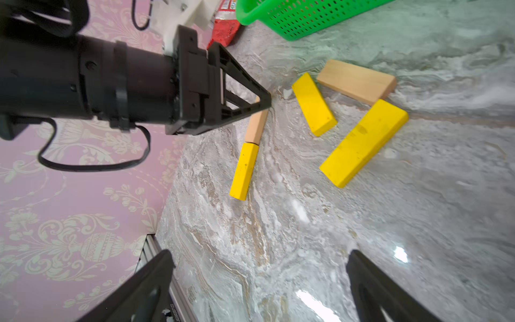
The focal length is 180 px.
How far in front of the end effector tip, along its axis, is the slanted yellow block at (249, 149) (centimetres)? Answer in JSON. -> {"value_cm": 22.2}
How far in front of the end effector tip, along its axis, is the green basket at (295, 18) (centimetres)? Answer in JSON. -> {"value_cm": 25.5}
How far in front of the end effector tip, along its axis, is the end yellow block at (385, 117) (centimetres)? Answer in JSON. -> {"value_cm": 11.1}
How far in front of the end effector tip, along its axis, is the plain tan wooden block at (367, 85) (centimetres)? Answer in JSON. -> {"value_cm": 14.7}
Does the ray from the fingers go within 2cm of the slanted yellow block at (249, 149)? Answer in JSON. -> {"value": false}
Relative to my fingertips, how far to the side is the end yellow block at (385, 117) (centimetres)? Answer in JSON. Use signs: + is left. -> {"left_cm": -12.2}
